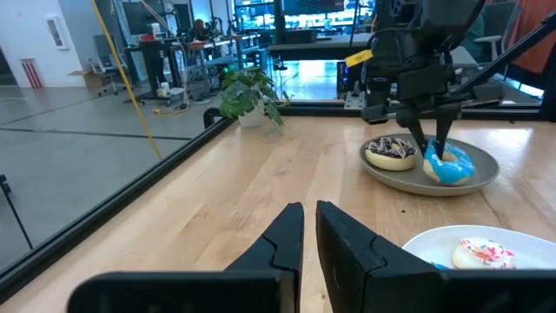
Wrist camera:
### Robot, how far are your fingertips from the chocolate sprinkled donut @ (392, 152)?
A: 568 mm B: 363 mm
B

